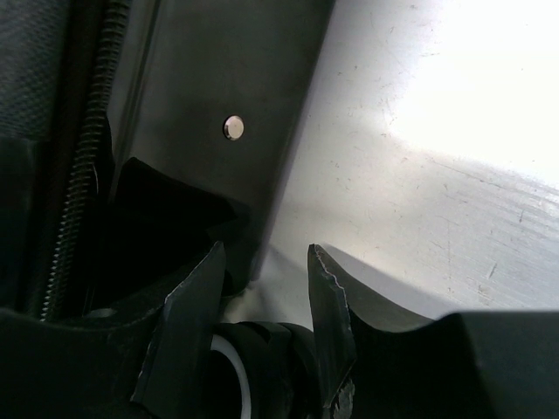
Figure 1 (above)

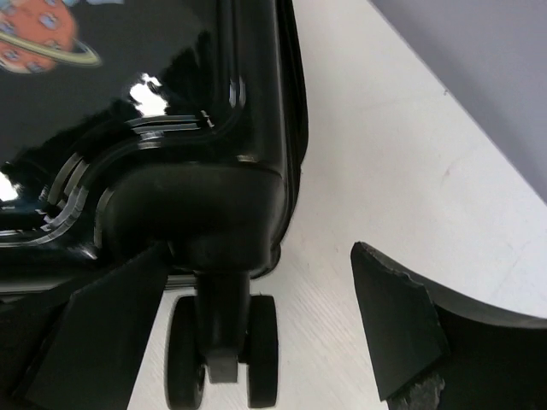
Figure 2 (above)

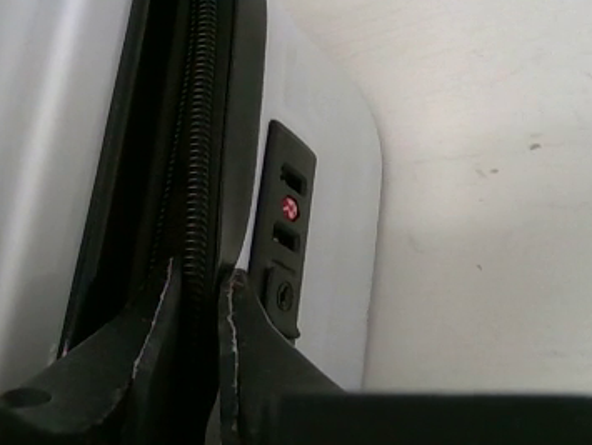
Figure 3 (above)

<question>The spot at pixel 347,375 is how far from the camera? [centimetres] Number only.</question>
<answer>21.6</answer>
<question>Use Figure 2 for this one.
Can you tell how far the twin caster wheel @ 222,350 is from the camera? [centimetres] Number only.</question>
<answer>13.3</answer>
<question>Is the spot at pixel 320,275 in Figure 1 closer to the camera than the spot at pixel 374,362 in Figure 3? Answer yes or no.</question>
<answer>Yes</answer>
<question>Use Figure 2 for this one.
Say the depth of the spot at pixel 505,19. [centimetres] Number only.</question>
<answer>29.1</answer>
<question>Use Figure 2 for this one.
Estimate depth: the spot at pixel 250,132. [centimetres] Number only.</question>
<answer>13.2</answer>
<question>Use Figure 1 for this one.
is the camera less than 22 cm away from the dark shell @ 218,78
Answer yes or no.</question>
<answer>Yes</answer>
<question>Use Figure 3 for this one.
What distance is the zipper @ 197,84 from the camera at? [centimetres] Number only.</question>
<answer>15.2</answer>
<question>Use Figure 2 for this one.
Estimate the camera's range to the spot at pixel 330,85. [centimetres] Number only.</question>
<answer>38.1</answer>
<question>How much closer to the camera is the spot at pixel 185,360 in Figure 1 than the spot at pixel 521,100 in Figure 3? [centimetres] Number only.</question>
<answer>13.8</answer>
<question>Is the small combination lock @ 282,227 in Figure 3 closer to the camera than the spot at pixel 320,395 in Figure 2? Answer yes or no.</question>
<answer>Yes</answer>
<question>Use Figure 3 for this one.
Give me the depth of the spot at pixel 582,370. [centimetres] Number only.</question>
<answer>19.4</answer>
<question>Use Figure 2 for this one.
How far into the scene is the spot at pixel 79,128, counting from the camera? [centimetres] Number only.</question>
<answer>13.4</answer>
